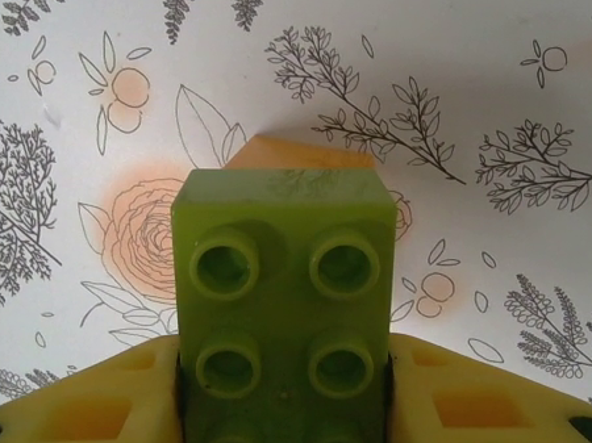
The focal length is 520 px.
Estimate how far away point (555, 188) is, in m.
0.127
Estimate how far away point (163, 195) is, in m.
0.142
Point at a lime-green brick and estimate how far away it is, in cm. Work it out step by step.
Pixel: (282, 251)
Edge pixels: (179, 326), (388, 326)
Size in the image = 388 − 179 = 209 px
Actual size ≈ 3.2 cm
Depth = focal length × actual size ÷ size in the image = 520 × 3.2 ÷ 209 = 8.0 cm
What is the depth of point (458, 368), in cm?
7.6
